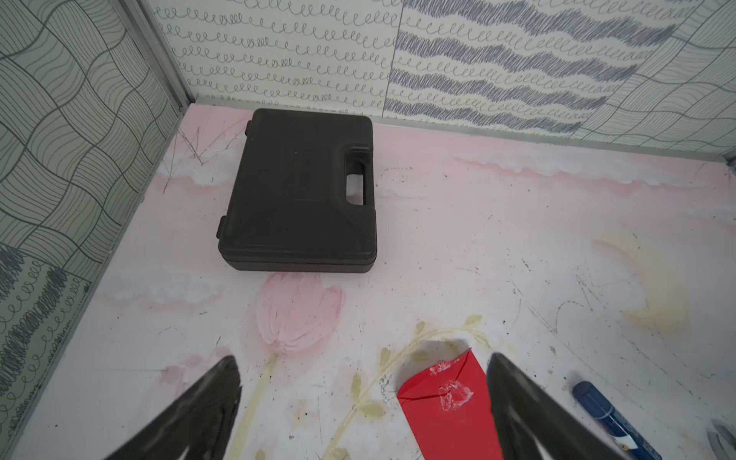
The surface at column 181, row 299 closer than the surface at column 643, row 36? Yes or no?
yes

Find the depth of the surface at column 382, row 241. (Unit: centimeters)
around 38.5 centimetres

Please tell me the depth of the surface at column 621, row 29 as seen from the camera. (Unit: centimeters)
around 39.0 centimetres

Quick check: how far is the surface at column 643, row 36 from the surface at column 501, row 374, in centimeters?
around 58.9 centimetres

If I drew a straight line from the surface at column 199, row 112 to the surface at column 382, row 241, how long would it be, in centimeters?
around 39.5 centimetres

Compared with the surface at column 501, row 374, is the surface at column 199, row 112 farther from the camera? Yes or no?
yes

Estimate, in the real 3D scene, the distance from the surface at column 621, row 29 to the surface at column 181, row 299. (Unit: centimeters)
around 71.9 centimetres

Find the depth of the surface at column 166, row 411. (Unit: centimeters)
around 7.0 centimetres

